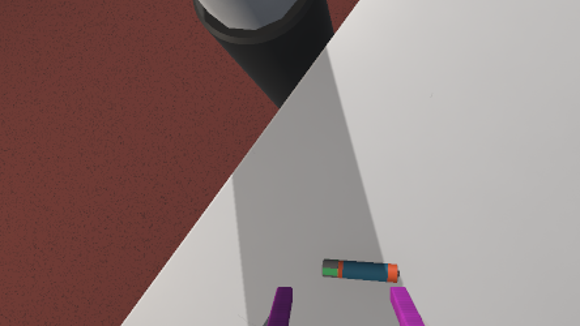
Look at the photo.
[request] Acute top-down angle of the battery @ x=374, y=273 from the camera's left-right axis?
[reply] ~4 deg
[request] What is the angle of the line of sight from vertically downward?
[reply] ~17 deg
